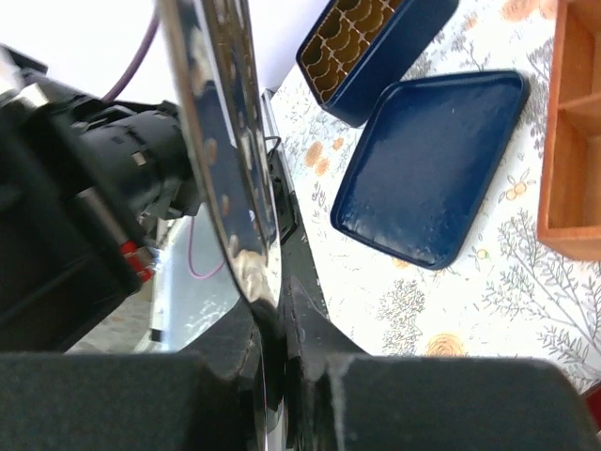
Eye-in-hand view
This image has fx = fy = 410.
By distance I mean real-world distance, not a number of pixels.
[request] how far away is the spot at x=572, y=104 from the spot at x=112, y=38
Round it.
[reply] approximately 0.73 meters
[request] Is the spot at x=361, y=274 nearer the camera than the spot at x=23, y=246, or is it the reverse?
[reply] the spot at x=23, y=246
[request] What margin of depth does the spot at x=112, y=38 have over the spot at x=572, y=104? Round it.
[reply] approximately 0.45 meters
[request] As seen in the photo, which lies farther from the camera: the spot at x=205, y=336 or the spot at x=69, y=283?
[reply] the spot at x=69, y=283
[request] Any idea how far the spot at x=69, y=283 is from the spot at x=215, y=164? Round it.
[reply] approximately 0.13 meters
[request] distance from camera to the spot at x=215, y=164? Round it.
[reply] approximately 0.07 meters
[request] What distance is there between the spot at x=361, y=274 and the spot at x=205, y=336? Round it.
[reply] approximately 0.37 meters
